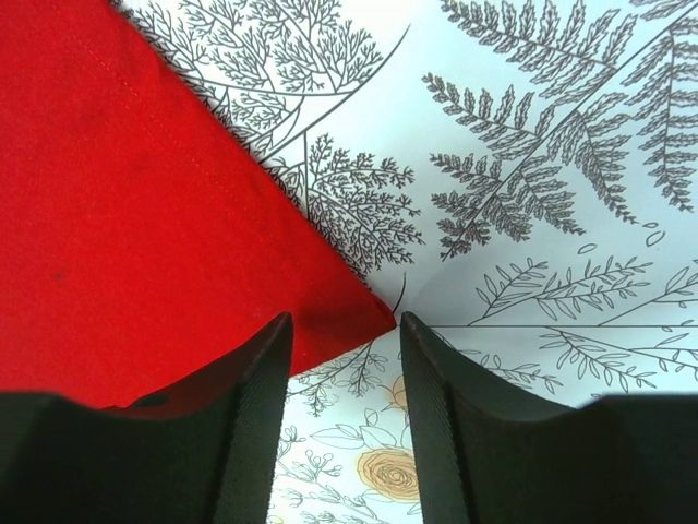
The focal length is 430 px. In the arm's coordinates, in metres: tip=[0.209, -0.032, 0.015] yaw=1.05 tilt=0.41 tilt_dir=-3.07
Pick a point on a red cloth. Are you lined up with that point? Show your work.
Red cloth: at (154, 246)
Going straight down, the gripper lands at: (349, 312)
Offset right in the image ≈ -0.076 m
Offset up in the image ≈ 0.018 m
Image right, in the arm's axes = (cos(yaw), sin(yaw)) = (cos(1.05), sin(1.05)) = (0.498, 0.867)
Image up, in the arm's axes = (-sin(yaw), cos(yaw)) = (-0.867, 0.498)
Move = offset right · image right + offset up · image up = -0.076 · (0.498, 0.867) + 0.018 · (-0.867, 0.498) = (-0.053, -0.057) m
Goal = tip + move = (0.209, -0.032) + (-0.053, -0.057) = (0.156, -0.089) m
Distance to move = √((-0.053)² + (-0.057)²) = 0.078 m
Lined up (within 0.02 m)? 0.078 ≥ 0.02, so no
